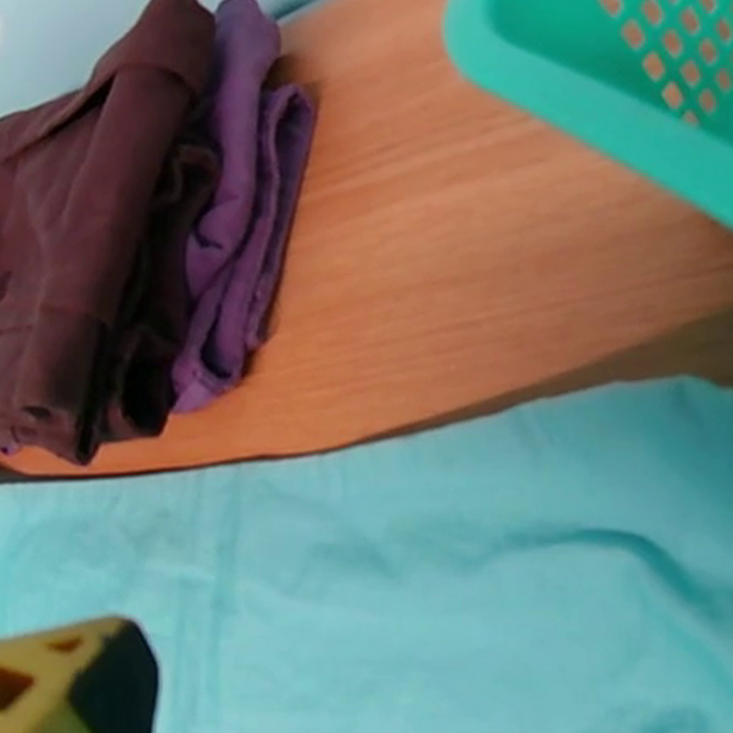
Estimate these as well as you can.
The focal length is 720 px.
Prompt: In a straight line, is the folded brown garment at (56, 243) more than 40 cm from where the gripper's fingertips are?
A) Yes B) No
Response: B

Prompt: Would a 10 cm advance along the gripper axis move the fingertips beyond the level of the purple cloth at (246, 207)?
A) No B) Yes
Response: A

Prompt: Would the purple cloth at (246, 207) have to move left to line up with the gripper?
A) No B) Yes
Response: A

